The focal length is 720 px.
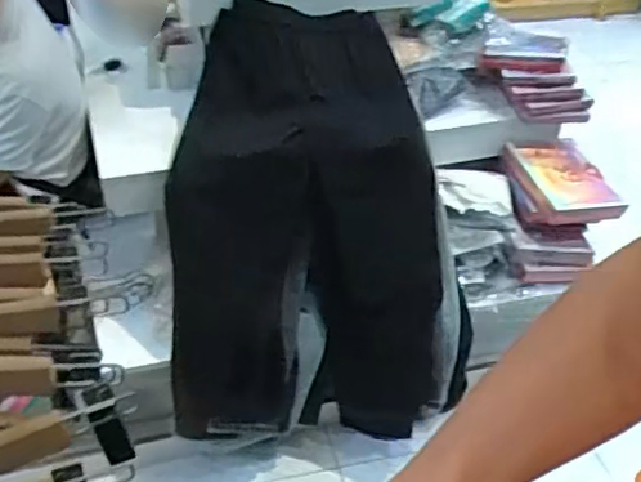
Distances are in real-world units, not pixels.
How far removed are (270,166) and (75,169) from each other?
16.03 inches

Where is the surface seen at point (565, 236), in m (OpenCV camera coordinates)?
(0.534, -0.010, 1.593)

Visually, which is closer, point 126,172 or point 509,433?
point 509,433

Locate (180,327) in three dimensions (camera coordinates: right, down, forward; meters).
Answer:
(-0.279, 0.174, 1.438)

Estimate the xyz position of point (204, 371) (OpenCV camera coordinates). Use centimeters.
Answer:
(-24.2, 27.1, 149.4)

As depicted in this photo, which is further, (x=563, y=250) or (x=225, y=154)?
(x=563, y=250)

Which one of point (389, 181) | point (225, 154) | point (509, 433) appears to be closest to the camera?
point (509, 433)

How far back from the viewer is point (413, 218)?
5.151ft

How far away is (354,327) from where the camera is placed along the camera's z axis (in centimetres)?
158.3

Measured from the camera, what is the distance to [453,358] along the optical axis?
164.0 cm

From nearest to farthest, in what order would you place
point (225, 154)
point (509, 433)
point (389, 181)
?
1. point (509, 433)
2. point (225, 154)
3. point (389, 181)

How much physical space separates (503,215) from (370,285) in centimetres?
32.7

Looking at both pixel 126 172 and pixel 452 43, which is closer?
pixel 126 172

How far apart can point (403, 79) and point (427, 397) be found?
28.20 inches

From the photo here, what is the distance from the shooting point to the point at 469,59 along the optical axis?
1.65 metres

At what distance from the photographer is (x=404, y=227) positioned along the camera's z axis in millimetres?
1563

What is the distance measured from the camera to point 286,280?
4.920 feet

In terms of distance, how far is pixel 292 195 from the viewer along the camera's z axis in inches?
56.94

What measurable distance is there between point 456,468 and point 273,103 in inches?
44.77

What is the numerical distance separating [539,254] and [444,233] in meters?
0.21

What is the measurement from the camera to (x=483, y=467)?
38.1cm

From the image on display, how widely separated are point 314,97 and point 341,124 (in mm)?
79

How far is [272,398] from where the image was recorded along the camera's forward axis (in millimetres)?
1560
